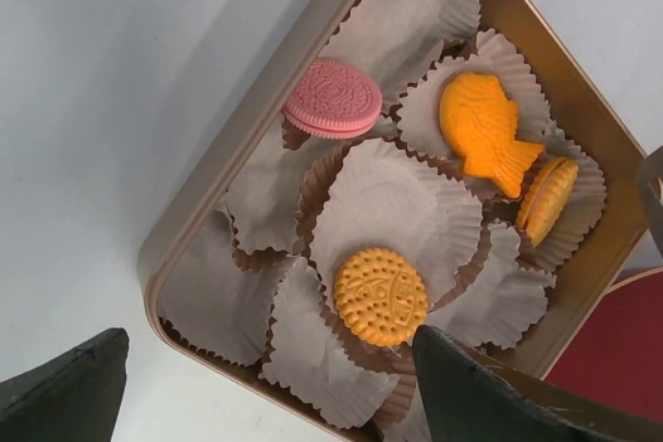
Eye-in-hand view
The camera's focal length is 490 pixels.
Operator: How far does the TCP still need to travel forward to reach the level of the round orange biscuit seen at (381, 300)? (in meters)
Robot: approximately 0.060 m
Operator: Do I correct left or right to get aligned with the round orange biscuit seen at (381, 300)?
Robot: right
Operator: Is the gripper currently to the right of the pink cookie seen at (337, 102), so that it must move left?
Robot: no
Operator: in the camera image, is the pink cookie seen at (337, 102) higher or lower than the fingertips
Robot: higher
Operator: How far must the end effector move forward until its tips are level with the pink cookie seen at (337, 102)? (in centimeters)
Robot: approximately 10.0 cm
